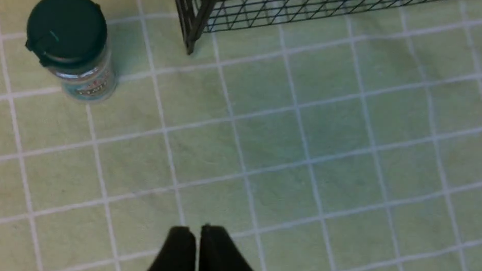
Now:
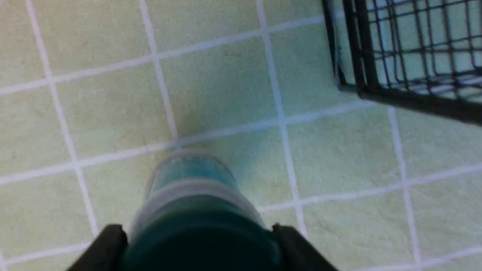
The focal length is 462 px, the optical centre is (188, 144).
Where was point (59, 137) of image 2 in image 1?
[0, 75]
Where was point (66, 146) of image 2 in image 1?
[4, 81]
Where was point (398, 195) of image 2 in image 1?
[228, 124]
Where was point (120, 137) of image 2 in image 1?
[44, 77]
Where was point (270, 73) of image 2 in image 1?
[147, 42]
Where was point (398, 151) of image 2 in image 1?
[227, 96]
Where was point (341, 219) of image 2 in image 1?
[193, 141]
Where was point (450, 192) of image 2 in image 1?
[261, 126]
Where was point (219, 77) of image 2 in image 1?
[115, 41]
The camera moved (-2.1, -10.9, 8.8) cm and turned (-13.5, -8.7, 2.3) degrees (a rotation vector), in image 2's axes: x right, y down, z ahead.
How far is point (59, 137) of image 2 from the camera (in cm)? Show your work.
In image 1: (0, 75)
Lens distortion: small
Corrected for the turn = (0, 75) rotated by (13.5, 8.7, -2.3) degrees = (64, -30)
Parallax in y = -30 - 137 = -167 px
Pixels from centre = -30 - 144 = -174 px
Depth = (focal length * move down - pixels from centre * move ahead) / parallax = (462 * (-10.9) - (-174) * 8.8) / (-167) = (-5035.8 - (-1531.2)) / (-167) = -3504.6 / (-167) = 21.0 cm
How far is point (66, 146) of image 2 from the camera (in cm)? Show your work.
In image 1: (4, 81)
Lens distortion: small
Corrected for the turn = (4, 81) rotated by (13.5, 8.7, -2.3) degrees = (69, -23)
Parallax in y = -23 - 146 = -169 px
Pixels from centre = -23 - 144 = -167 px
Depth = (focal length * move down - pixels from centre * move ahead) / parallax = (462 * (-10.9) - (-167) * 8.8) / (-169) = (-5035.8 - (-1469.6)) / (-169) = -3566.2 / (-169) = 21.1 cm
